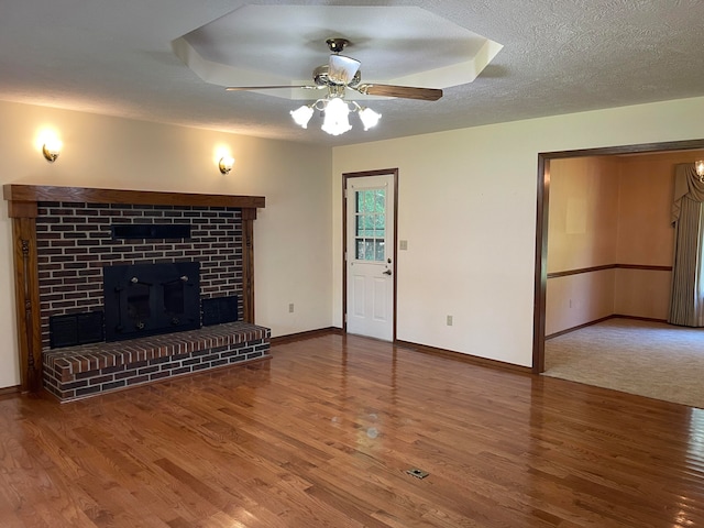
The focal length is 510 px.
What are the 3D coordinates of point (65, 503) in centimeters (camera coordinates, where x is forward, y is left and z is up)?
(262, 147, -123)

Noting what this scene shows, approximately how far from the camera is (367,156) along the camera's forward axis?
246 inches

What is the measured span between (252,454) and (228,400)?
1.02 m

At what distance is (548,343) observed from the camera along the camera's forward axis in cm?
615

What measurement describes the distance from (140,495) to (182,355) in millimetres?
2115

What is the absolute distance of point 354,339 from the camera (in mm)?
6324

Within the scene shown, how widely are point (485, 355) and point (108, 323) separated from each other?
368cm

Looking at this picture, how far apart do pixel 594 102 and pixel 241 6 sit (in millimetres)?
3058

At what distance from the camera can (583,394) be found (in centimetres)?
431

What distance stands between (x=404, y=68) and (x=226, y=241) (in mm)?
2839

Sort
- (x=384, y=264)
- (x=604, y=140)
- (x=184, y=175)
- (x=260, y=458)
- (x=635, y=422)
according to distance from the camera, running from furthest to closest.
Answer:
(x=384, y=264)
(x=184, y=175)
(x=604, y=140)
(x=635, y=422)
(x=260, y=458)

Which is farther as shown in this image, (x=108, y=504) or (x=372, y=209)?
(x=372, y=209)

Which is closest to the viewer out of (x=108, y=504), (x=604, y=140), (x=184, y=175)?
(x=108, y=504)

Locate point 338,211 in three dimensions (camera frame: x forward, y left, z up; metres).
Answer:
(6.68, 0.18, 0.68)

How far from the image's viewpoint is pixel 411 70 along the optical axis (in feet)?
12.3

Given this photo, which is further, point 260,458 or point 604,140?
point 604,140

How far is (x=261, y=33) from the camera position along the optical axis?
2959mm

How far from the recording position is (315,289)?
656 cm

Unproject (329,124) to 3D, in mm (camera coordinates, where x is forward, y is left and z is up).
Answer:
(2977, 132, 812)

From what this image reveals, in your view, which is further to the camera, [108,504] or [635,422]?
[635,422]

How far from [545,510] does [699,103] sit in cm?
327

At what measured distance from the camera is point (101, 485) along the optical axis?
2797mm

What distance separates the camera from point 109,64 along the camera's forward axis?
3.11 m
